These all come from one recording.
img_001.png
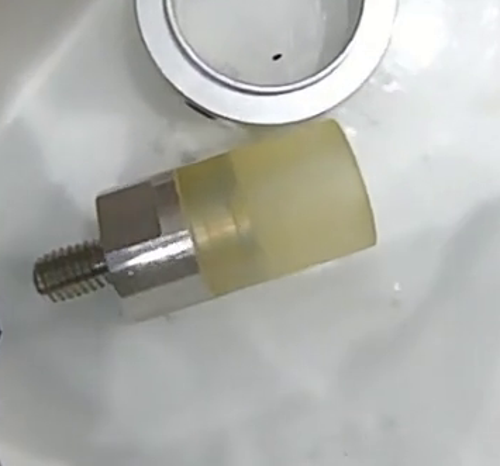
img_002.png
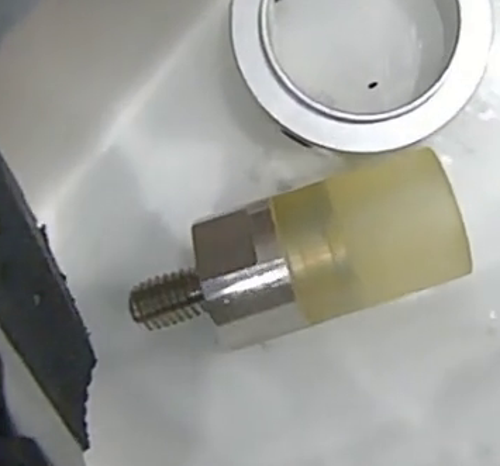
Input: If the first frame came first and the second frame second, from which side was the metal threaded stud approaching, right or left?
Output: left
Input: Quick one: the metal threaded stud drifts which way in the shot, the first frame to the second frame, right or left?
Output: right
